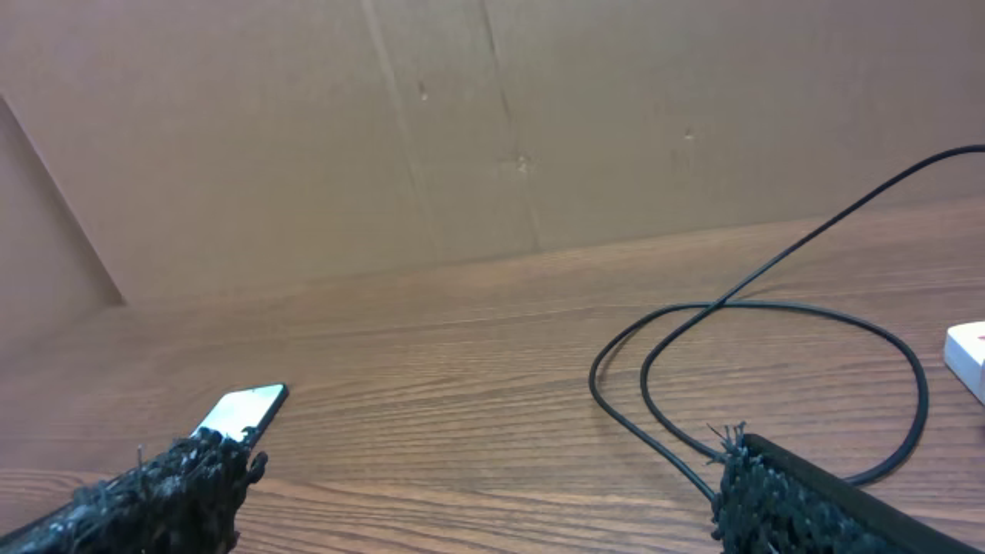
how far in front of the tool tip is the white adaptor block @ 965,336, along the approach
18.4 centimeters
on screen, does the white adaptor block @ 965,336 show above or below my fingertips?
above
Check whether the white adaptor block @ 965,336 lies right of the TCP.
yes
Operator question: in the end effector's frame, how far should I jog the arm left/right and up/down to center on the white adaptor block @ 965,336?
right: 28.3 centimeters, then down: 8.4 centimeters
